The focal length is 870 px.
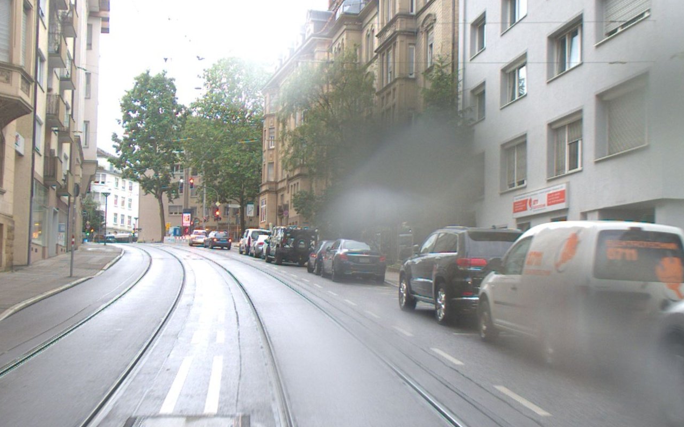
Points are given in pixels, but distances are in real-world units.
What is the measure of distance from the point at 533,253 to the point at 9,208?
22.7 m

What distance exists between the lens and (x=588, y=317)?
10.4 meters

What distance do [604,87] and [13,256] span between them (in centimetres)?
2025

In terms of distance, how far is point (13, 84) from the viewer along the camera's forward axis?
27097mm

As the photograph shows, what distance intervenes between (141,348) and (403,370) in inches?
161

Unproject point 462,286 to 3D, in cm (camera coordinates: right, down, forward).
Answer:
(212, 123, 1539)

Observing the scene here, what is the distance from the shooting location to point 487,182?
119ft

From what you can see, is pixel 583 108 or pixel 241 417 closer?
pixel 241 417

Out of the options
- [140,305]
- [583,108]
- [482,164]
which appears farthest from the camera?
[482,164]

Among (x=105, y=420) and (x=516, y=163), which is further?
(x=516, y=163)

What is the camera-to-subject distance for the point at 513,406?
327 inches

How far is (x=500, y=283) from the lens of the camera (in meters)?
13.2

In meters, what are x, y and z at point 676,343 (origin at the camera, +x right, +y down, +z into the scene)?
(3.01, 1.12, 7.88)

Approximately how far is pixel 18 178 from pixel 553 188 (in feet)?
66.7

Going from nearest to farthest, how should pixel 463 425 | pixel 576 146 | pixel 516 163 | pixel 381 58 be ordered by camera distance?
pixel 463 425
pixel 576 146
pixel 516 163
pixel 381 58

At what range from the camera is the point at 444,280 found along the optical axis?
54.2 feet

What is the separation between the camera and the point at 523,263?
505 inches

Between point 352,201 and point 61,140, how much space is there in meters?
18.3

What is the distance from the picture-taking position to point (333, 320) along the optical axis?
16.2 metres

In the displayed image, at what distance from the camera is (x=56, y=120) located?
125ft

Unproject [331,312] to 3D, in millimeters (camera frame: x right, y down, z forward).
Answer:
(-222, 1919, 17681)

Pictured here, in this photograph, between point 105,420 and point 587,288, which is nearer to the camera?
point 105,420

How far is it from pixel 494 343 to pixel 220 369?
15.9 ft
